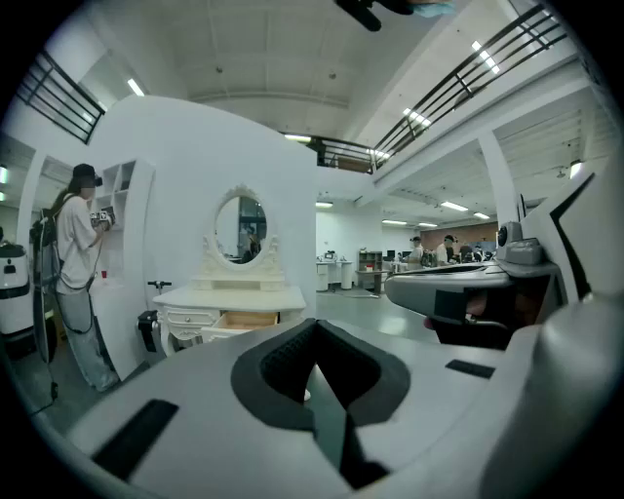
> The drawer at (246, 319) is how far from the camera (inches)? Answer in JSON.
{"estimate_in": 30.7}
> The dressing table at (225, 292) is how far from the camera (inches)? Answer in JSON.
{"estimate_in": 35.9}
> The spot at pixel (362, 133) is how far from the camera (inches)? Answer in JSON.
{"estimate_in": 134.1}
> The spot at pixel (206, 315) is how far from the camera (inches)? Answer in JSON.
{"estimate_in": 26.6}
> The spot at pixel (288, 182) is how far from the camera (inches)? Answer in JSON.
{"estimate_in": 47.4}
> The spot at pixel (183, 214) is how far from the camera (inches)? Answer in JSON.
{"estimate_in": 39.0}
